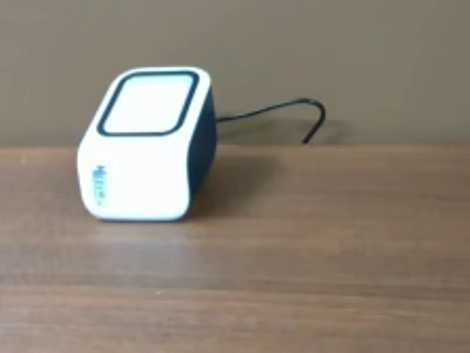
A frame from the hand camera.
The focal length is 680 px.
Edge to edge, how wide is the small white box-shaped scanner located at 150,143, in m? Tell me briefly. Around 0.103 m across.
